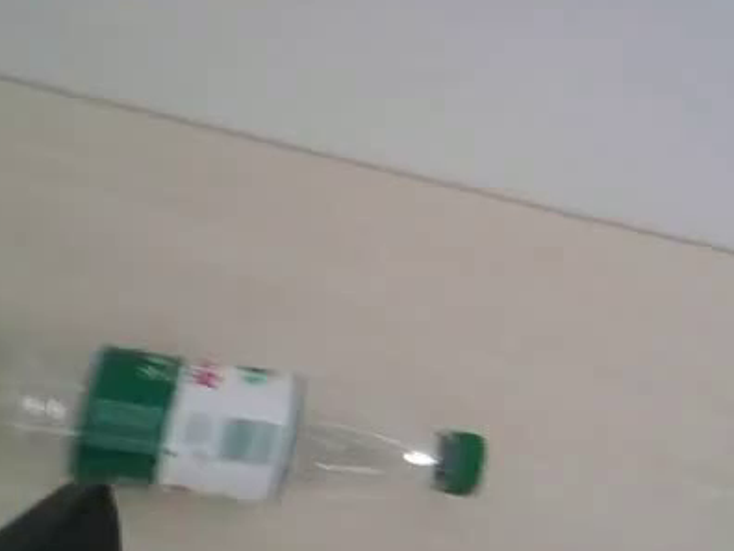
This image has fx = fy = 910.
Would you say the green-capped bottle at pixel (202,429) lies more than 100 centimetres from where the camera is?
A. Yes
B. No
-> B
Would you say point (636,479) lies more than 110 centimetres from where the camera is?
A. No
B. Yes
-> A
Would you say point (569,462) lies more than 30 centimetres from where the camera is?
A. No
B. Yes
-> B
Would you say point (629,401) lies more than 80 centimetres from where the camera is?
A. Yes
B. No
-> B
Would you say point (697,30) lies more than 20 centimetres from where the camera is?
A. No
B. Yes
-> B
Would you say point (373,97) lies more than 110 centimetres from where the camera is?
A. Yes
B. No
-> B
